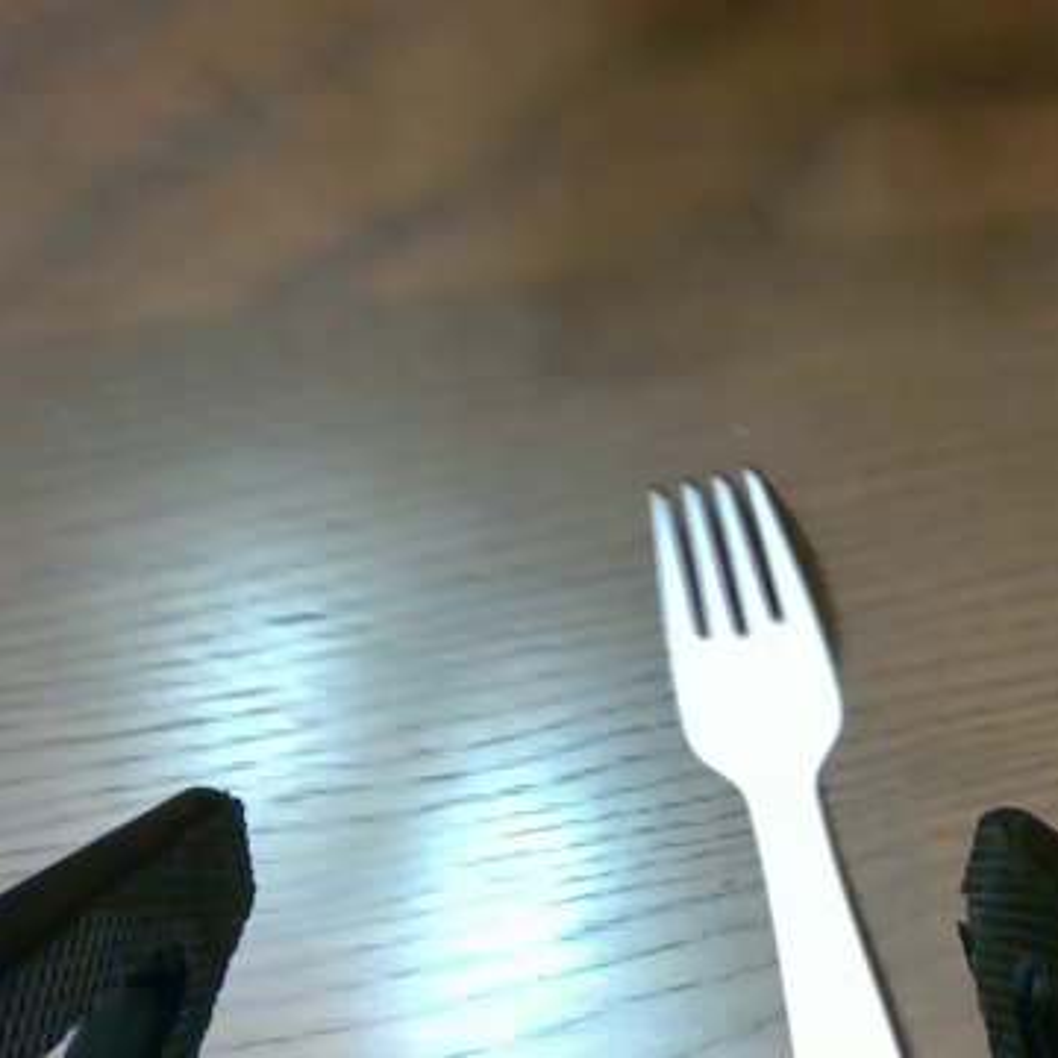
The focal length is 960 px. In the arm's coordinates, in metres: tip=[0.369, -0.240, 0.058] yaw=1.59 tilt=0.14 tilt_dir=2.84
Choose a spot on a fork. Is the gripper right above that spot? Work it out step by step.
Fork: at (747, 656)
Where the gripper would land: (582, 611)
Offset right in the image ≈ 0.028 m
Offset up in the image ≈ -0.007 m
Image right, in the arm's axes = (cos(yaw), sin(yaw)) = (cos(1.59), sin(1.59)) = (-0.019, 1.000)
Image up, in the arm's axes = (-sin(yaw), cos(yaw)) = (-1.000, -0.019)
Move = offset right · image right + offset up · image up = 0.028 · (-0.019, 1.000) + (-0.007) · (-1.000, -0.019) = (0.006, 0.028) m
Target = tip + move = (0.369, -0.240) + (0.006, 0.028) = (0.375, -0.212) m
Distance to move = √(0.006² + 0.028²) = 0.029 m
Lined up (within 0.02 m)? 0.029 ≥ 0.02, so no
